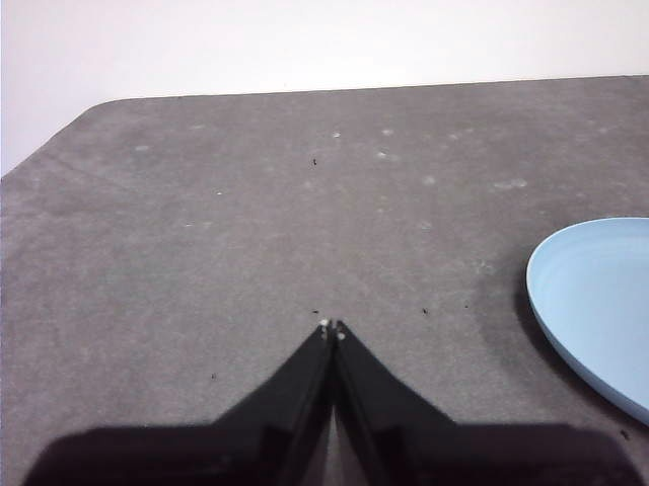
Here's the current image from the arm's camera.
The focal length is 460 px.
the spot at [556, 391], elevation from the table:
0cm
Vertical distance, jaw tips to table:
12cm
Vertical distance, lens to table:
21cm
